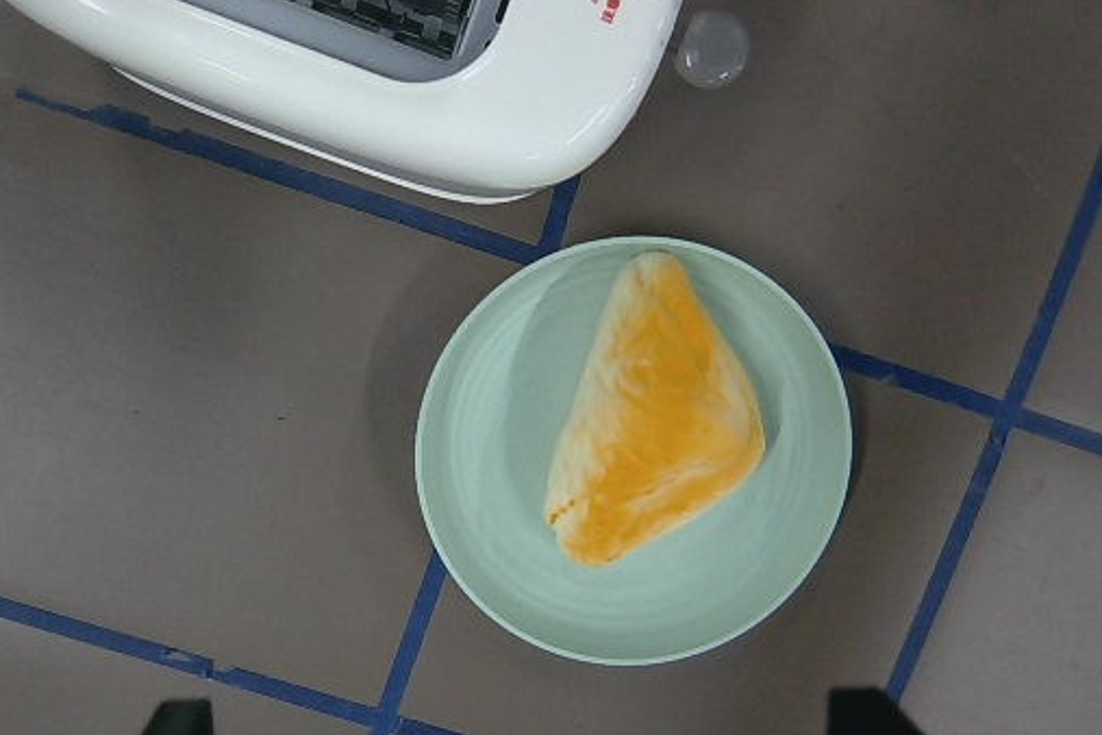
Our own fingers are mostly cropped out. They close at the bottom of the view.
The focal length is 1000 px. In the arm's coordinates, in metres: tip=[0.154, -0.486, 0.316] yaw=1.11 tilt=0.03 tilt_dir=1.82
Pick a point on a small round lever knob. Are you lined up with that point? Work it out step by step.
Small round lever knob: pixel (714, 46)
Where the gripper would land: (454, 427)
Gap right in the picture ~ 0.083 m
Gap up in the picture ~ 0.142 m
Picture right, in the arm's axes = (cos(yaw), sin(yaw)) = (cos(1.11), sin(1.11)) = (0.445, 0.896)
Picture up, in the arm's axes = (-sin(yaw), cos(yaw)) = (-0.896, 0.445)
Move = gap right * picture right + gap up * picture up = 0.083 * (0.445, 0.896) + 0.142 * (-0.896, 0.445) = (-0.090, 0.138) m
New position = tip + move = (0.154, -0.486) + (-0.090, 0.138) = (0.064, -0.348) m
Length of the move = sqrt((-0.090)**2 + 0.138**2) = 0.165 m
Lined up (within 0.02 m)? 0.165 >= 0.02, so no
